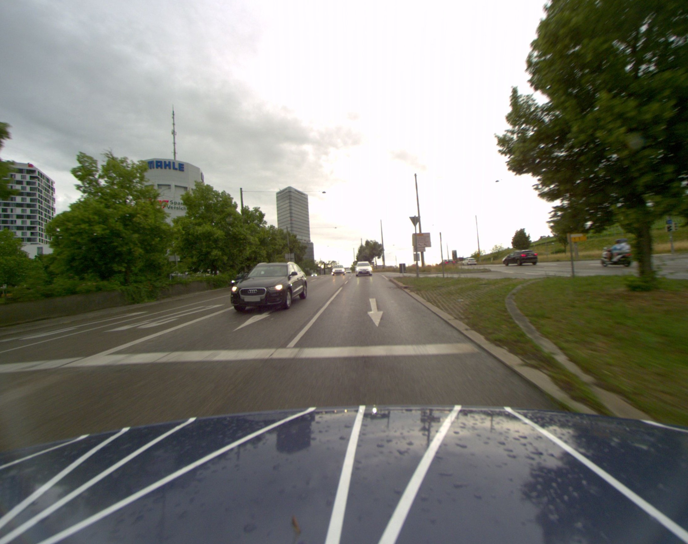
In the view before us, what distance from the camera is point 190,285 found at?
2005 centimetres

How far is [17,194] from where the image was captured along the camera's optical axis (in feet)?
35.8

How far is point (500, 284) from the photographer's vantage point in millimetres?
12318

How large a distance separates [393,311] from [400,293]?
4335 millimetres

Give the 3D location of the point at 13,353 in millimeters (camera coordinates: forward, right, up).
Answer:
(7253, -7679, -1893)

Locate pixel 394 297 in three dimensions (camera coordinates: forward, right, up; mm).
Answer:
(11887, 2202, -1049)

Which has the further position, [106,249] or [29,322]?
[106,249]

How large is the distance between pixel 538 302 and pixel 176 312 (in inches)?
505

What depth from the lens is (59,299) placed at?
40.9ft

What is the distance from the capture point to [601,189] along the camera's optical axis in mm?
7018

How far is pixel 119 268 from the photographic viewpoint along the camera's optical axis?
50.1 ft

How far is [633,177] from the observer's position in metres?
5.93

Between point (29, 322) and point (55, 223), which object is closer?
point (29, 322)

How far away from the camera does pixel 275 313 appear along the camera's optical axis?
378 inches

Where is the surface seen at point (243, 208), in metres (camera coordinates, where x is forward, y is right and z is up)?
(34.69, -11.81, 7.68)

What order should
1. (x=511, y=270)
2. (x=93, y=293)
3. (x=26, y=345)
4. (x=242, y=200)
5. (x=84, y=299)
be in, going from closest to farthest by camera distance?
1. (x=26, y=345)
2. (x=84, y=299)
3. (x=93, y=293)
4. (x=511, y=270)
5. (x=242, y=200)

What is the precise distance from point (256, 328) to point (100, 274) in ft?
50.6

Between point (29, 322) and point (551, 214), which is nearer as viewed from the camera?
point (551, 214)

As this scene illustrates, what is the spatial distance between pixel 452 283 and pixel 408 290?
8.64 feet

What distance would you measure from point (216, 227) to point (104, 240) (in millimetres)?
11990

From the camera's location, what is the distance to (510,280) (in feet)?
43.5

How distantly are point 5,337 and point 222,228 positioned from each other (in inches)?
681

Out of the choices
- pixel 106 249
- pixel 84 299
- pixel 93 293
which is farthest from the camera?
pixel 106 249
